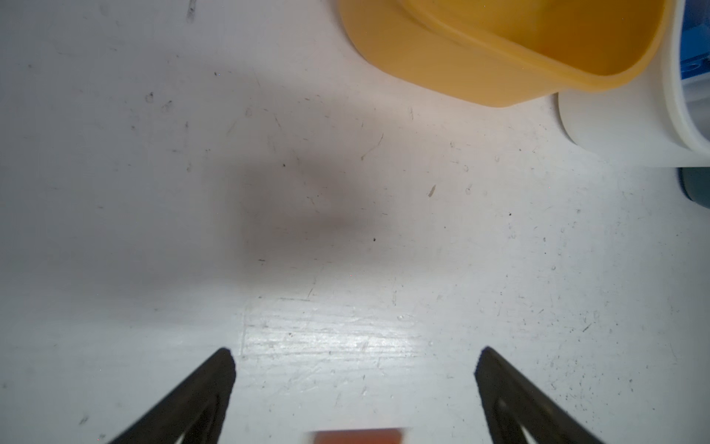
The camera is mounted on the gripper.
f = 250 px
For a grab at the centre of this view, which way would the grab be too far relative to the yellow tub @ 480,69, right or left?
left
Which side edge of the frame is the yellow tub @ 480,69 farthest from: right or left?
left
